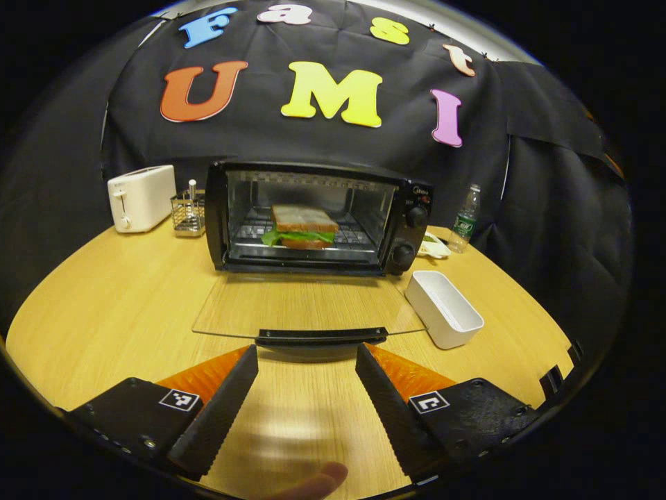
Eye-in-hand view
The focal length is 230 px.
For this image, determine the depth of the black electric oven at <316, 215>. About 36 centimeters.
From this vantage point, how far off is the point at <383, 414>? About 8 centimeters.
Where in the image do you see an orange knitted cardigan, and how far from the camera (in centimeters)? I don't see an orange knitted cardigan.
Is there a white toaster in view? Yes.
Looking at this photo, would you say the point at <349, 371> is nearer to the camera than the small plate? Yes.
